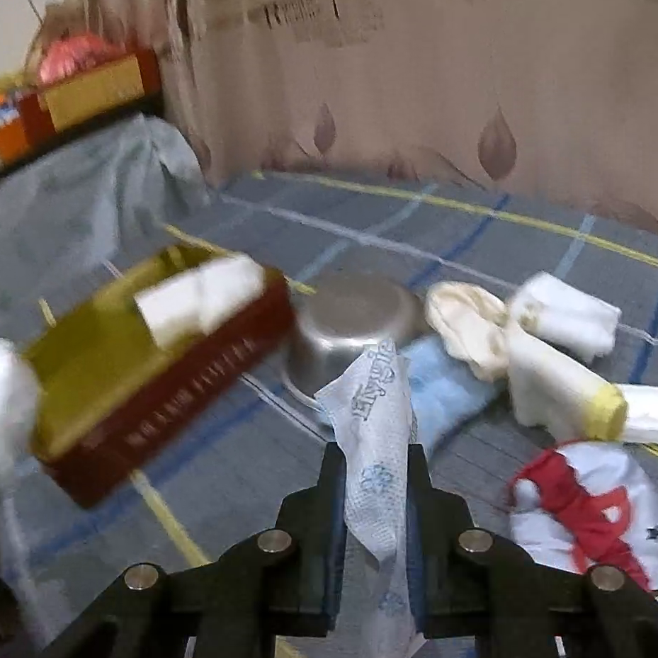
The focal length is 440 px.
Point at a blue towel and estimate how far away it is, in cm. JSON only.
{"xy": [448, 392], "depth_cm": 25.7}
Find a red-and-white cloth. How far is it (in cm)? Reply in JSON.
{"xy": [590, 509], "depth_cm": 17.9}
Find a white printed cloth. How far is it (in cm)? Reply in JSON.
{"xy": [377, 431], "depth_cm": 10.5}
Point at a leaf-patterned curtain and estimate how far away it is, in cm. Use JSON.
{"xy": [519, 42], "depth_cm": 36.6}
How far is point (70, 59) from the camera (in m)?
0.676
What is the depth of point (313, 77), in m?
0.575
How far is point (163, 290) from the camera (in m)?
0.384
